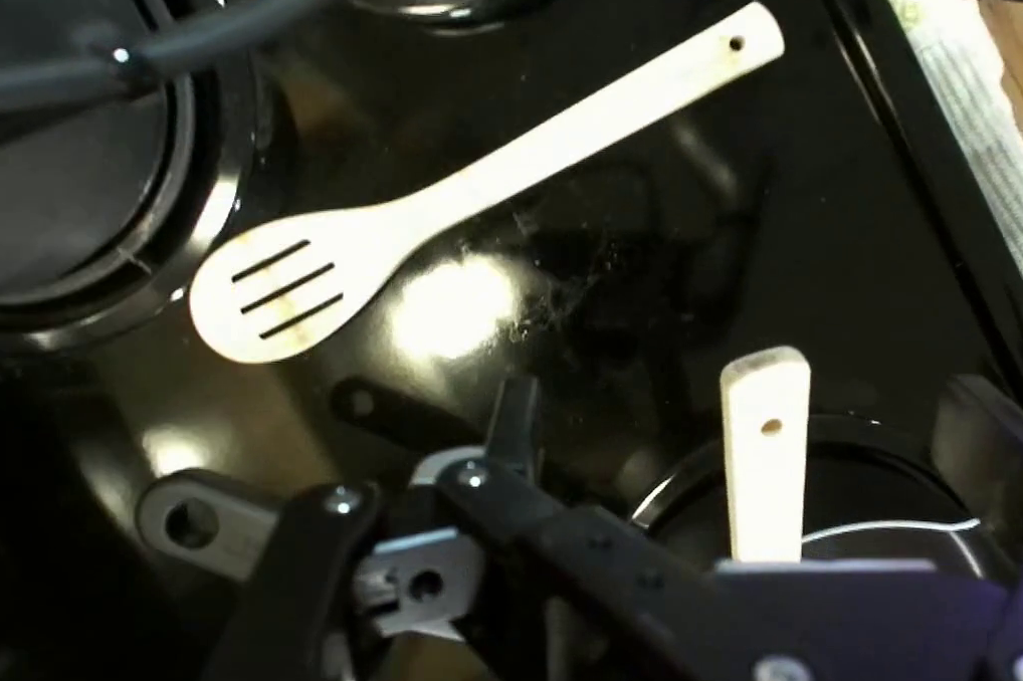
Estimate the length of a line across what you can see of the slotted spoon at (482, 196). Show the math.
Physical size ~ 25.7 cm
Opposite edges: (196, 327), (701, 98)
Size in the image = sqrt((701 - 196)**2 + (327 - 98)**2) = 554 px
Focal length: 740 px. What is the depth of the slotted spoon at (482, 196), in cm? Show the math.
Distance = focal length * physical size / size in the image = 740 * 25.7 / 554 = 34.3 cm
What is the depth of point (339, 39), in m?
0.338
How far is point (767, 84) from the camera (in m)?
0.347
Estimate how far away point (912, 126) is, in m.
0.348
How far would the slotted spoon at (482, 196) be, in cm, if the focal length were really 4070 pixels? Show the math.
Distance = focal length * physical size / size in the image = 4070 * 25.7 / 554 = 188.8 cm
